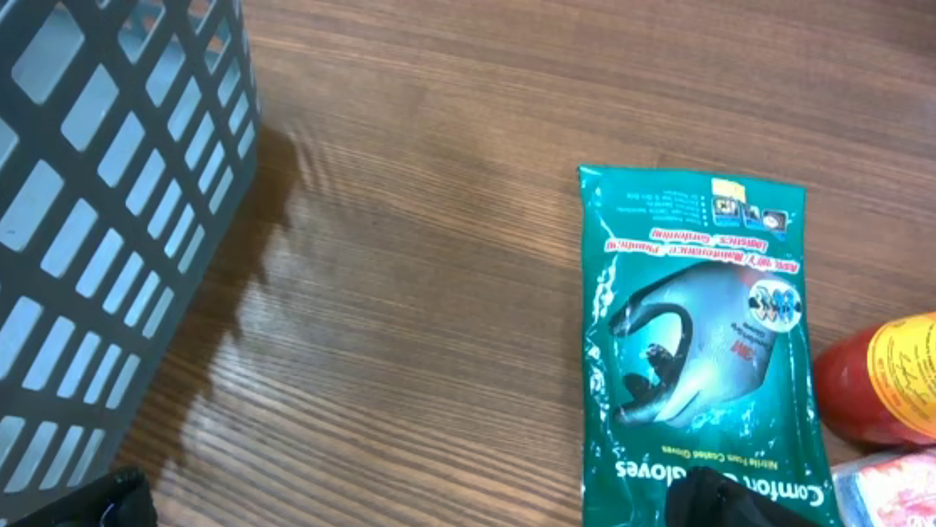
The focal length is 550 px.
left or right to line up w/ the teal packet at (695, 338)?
right
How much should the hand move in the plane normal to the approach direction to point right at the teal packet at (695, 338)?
right: 154 mm and down: 78 mm
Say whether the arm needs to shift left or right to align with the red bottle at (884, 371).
right
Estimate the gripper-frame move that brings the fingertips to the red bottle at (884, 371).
right: 227 mm, down: 72 mm and forward: 150 mm
